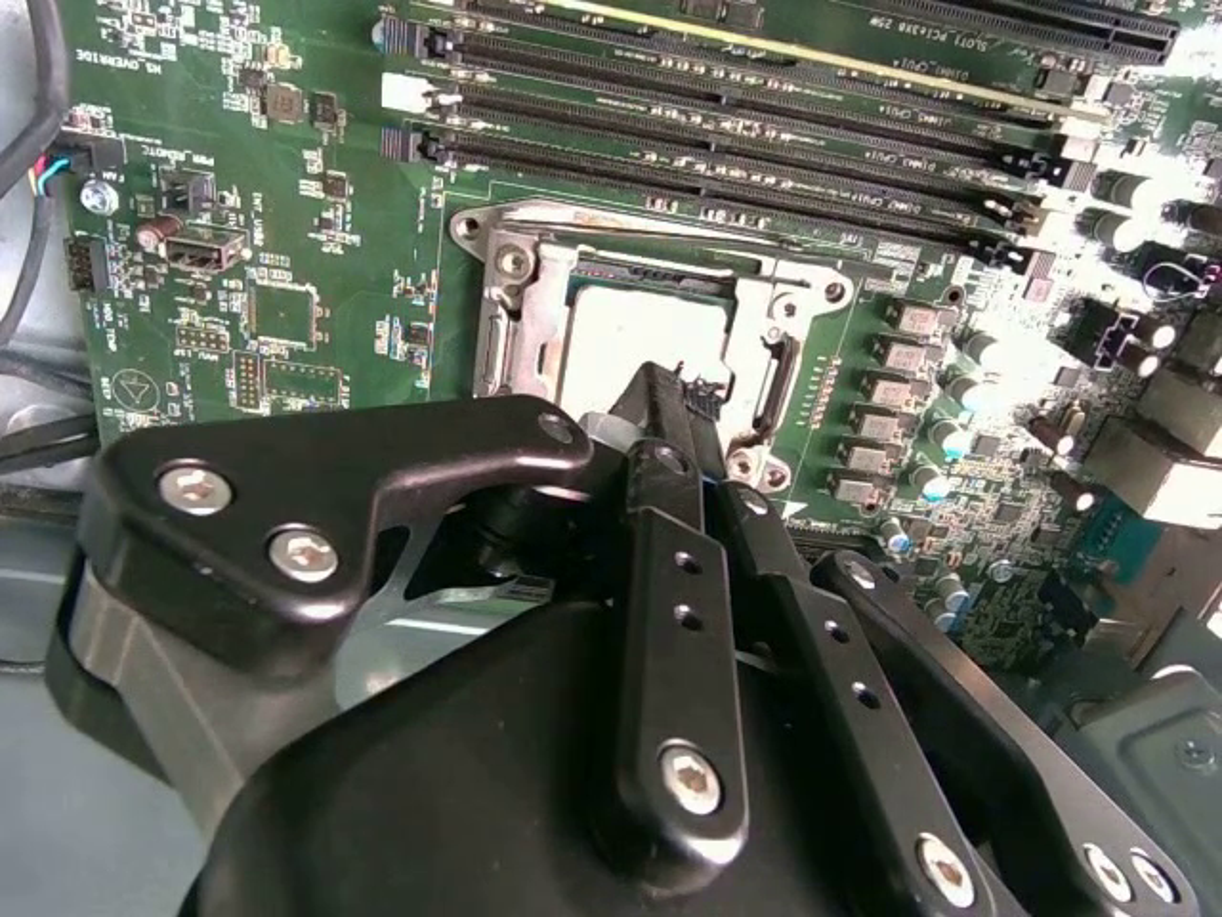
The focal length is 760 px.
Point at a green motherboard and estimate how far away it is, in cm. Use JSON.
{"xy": [969, 186], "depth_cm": 18.1}
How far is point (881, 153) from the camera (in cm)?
17.8
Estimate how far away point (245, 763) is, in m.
0.062
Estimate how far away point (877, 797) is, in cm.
6.9
